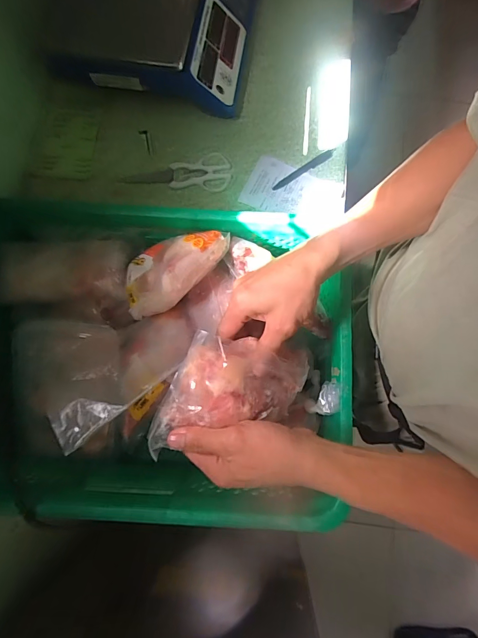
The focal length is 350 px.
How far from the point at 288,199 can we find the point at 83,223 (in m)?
0.338

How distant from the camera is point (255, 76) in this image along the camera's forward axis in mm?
654

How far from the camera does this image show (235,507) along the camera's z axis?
40.7 cm

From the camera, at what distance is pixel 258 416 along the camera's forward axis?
0.369 metres

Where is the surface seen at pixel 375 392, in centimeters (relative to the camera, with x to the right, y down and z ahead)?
(18.9, 9.9, 48.5)

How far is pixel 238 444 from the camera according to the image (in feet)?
1.098

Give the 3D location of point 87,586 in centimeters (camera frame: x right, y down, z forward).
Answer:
(-30.0, 53.0, 80.2)

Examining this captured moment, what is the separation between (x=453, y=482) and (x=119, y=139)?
0.713m

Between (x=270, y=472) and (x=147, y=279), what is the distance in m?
0.271

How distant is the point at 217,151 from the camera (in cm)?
62.6

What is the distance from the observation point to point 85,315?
557mm

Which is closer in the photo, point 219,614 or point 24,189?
point 24,189

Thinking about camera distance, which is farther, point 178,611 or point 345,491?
point 178,611

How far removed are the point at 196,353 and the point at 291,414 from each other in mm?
167

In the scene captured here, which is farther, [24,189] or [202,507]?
[24,189]

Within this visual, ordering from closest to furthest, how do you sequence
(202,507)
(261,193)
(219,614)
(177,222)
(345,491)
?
1. (345,491)
2. (202,507)
3. (177,222)
4. (261,193)
5. (219,614)

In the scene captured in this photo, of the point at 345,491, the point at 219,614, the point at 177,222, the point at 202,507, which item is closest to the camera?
the point at 345,491

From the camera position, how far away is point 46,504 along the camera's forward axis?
418mm

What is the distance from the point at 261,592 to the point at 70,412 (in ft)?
2.071

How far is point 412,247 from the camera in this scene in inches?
15.42

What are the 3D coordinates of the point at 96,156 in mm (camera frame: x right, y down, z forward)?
(-264, -305, 648)

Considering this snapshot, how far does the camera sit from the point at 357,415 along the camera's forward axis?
1.805 feet

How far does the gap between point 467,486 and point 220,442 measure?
0.710 ft
